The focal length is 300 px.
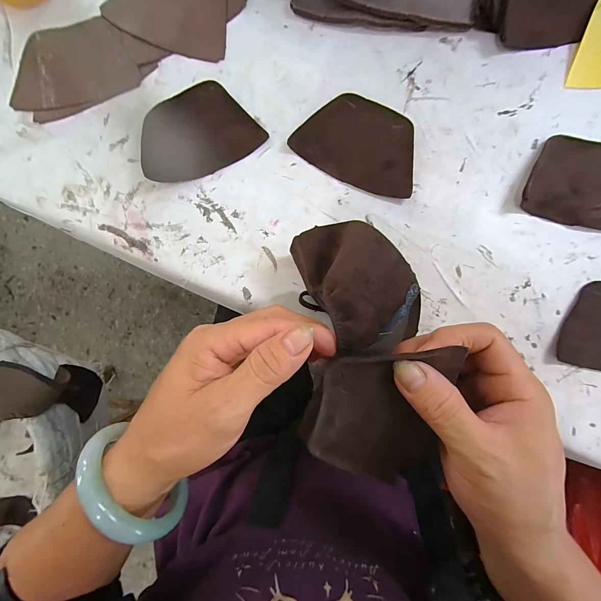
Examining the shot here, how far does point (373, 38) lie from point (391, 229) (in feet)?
0.571

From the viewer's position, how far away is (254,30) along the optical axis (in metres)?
0.270

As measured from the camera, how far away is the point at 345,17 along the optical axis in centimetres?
26.3

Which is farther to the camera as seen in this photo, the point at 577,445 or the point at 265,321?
the point at 577,445

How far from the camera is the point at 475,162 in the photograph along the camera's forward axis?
0.260 meters

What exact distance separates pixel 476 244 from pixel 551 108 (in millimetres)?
136

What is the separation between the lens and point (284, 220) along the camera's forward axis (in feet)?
0.859

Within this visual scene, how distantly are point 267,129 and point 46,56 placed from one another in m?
0.216

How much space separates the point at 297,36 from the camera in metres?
0.269

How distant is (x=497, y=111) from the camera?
0.855 feet

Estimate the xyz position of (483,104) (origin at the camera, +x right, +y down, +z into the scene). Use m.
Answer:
(0.161, -0.172, 0.262)

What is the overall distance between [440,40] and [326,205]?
0.180 meters

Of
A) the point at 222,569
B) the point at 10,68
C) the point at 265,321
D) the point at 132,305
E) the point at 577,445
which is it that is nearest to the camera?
the point at 265,321

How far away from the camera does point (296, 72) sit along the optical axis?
0.878ft

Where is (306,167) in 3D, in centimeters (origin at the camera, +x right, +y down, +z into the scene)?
(0.5, -11.8, 26.3)

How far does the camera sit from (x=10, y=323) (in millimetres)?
986

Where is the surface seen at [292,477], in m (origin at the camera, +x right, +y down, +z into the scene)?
(-0.008, 0.175, 0.294)

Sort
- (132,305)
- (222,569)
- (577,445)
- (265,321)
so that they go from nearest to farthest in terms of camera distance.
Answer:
(265,321)
(222,569)
(577,445)
(132,305)

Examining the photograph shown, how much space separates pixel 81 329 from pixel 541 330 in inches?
46.36

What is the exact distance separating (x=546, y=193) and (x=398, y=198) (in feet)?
0.401

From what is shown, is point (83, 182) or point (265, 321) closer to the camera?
point (265, 321)

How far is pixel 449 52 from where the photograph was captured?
0.871 feet
